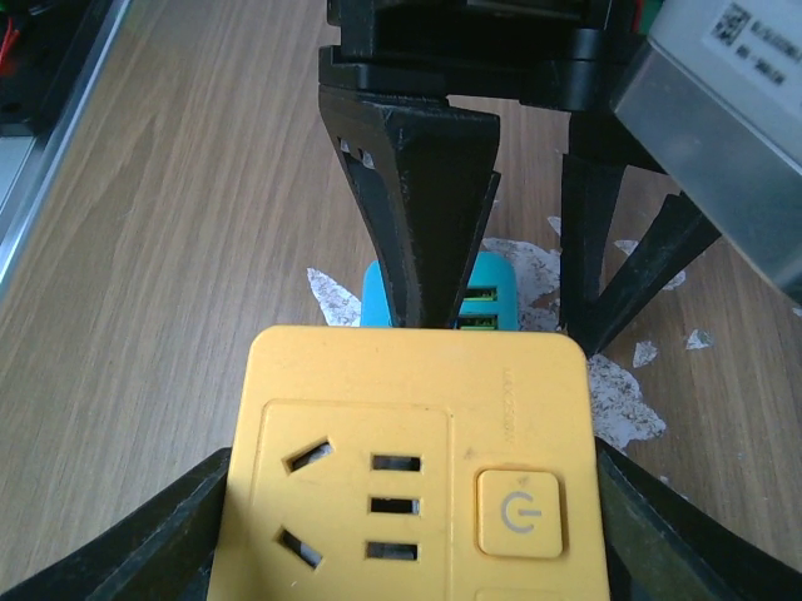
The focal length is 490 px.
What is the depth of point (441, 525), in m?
0.073
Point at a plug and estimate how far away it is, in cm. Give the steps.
Location: (414, 462)
Opposite edges: (232, 463), (594, 463)
Span in pixels = 594 - 232 = 362 px
True span ~ 5.7 cm
Distance from the camera = focal length * true span / span in pixels = 490 * 5.7 / 362 = 7.7 cm
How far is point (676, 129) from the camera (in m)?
0.067
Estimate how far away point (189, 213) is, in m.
0.218
